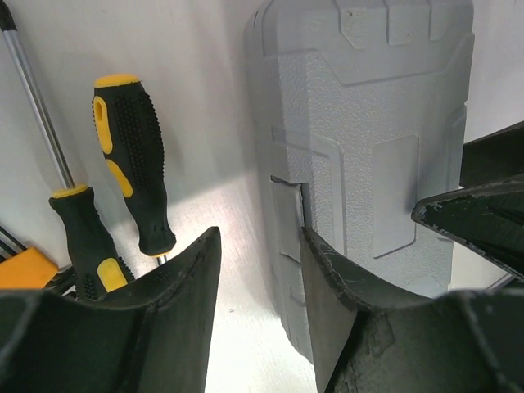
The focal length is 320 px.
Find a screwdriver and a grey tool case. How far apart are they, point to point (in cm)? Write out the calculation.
Screwdriver: at (126, 122), depth ≈ 12.5 cm
Grey tool case: at (359, 82), depth ≈ 13.8 cm
Offset in the image plane ≈ 9.8 cm
Depth offset = 13.8 - 12.5 = 1.3 cm
Distance = sqrt(offset in the image plane^2 + depth offset^2) = sqrt(9.8^2 + 1.3^2) = 9.9 cm
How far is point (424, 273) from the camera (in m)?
0.197
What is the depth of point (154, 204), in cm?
14.4
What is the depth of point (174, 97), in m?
0.153
